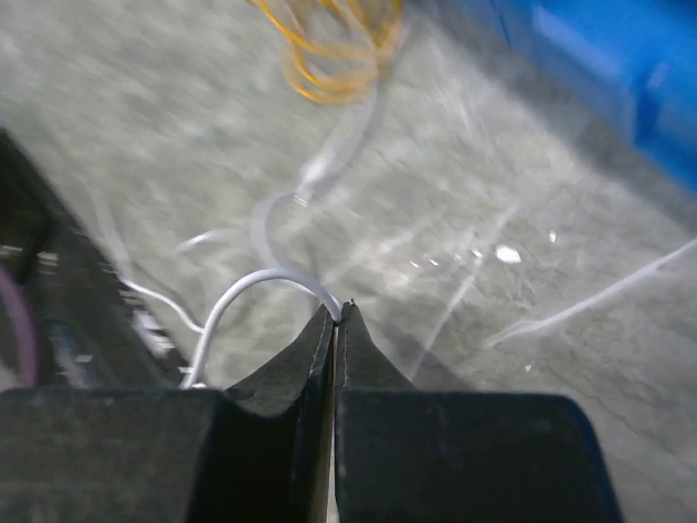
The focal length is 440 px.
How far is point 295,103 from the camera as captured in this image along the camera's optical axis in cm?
19.6

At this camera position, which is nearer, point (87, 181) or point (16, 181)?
point (87, 181)

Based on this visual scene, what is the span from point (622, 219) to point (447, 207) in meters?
0.056

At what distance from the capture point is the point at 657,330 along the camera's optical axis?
0.126 metres

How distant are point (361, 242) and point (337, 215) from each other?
0.055ft

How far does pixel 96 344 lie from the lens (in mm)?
260

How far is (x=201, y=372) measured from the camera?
8.51 inches

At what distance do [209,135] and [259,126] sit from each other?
1.32 inches

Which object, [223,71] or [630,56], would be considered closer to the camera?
[630,56]

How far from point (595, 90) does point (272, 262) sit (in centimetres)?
14.2

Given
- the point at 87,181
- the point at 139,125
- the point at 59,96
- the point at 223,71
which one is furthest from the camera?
the point at 59,96

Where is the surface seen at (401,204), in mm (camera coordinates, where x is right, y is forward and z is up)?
(21, 168, 22)

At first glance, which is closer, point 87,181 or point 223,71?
point 223,71

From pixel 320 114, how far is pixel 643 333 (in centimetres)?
14.5

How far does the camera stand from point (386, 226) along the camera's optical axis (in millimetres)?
171

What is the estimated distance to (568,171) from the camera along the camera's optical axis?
0.139 m

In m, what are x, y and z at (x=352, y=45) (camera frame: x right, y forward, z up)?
(0.002, 0.182, 0.091)

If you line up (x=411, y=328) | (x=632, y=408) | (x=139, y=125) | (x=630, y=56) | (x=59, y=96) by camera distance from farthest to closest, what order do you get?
(x=59, y=96)
(x=139, y=125)
(x=411, y=328)
(x=632, y=408)
(x=630, y=56)

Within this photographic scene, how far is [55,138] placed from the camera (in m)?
0.297

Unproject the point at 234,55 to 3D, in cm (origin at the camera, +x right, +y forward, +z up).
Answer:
(-5.7, 21.6, 10.3)

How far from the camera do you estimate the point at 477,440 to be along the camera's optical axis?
0.102 feet

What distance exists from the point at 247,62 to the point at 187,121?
0.048 meters

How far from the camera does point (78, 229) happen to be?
27.7 centimetres
